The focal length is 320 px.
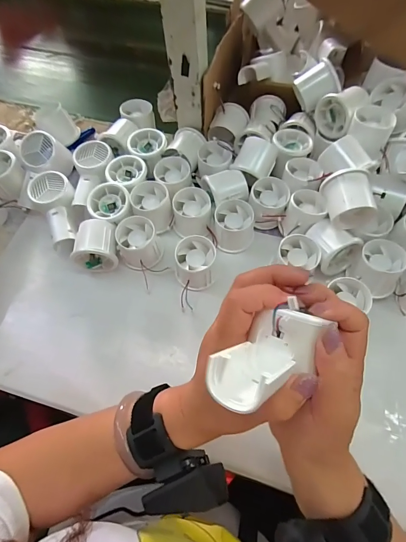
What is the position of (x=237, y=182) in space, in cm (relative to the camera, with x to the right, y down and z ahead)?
(4.7, -12.0, 43.5)

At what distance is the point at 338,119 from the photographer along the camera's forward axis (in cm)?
45.6

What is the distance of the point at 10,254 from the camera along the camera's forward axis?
464 millimetres

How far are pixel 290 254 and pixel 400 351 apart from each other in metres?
0.17

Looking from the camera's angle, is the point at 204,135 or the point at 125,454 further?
the point at 204,135

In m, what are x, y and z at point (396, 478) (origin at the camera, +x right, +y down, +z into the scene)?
(0.200, 0.214, 0.331)

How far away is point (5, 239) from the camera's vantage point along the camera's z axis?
472 millimetres

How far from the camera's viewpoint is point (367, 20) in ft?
1.50

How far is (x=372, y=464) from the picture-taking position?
34.6cm

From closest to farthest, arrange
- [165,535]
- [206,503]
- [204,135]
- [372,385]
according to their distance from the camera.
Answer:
[206,503], [165,535], [372,385], [204,135]

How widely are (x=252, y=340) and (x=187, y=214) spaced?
25.2 centimetres

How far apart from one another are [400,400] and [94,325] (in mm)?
374

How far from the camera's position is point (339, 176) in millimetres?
369

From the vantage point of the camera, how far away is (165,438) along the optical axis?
251 millimetres

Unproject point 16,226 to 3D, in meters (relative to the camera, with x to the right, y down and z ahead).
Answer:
(-0.279, -0.067, 0.480)

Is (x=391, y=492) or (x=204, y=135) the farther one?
(x=204, y=135)

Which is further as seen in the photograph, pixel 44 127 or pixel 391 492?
pixel 44 127

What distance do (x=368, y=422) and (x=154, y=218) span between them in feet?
1.17

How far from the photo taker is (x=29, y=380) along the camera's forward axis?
38.4 cm

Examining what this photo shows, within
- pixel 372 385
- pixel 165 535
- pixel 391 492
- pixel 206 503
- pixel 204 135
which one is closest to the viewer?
pixel 206 503

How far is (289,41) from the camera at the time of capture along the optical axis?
59.4 cm

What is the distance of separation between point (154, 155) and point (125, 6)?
1.878 feet

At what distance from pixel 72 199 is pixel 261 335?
34.9cm
